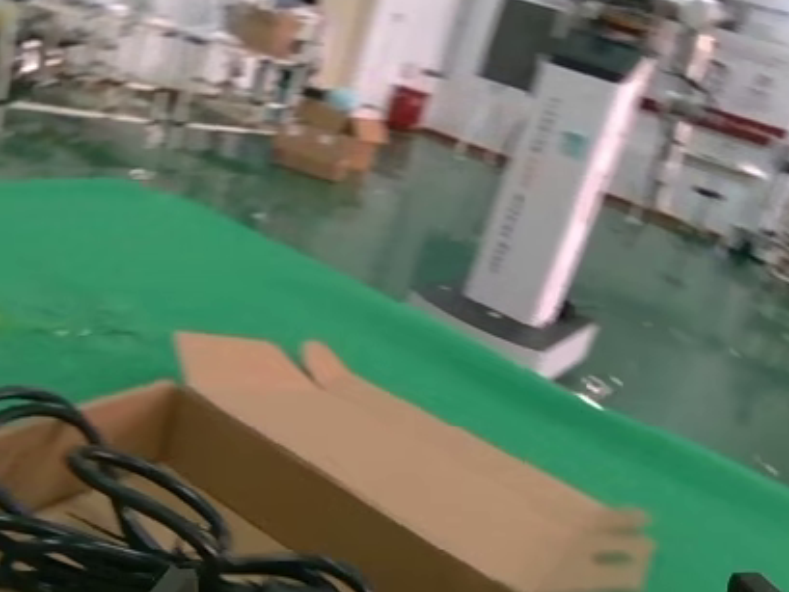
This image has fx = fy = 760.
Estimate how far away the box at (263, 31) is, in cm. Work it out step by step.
Actual size ~ 48.3 cm
Edges: (230, 26), (298, 37)
Apparent size = sqrt((298 - 230)**2 + (37 - 26)**2) = 69 px
Distance = focal length * actual size / apparent size = 760 * 48.3 / 69 = 532.0 cm
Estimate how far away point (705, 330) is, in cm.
419.1
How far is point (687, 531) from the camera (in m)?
0.558
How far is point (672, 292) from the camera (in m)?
4.822
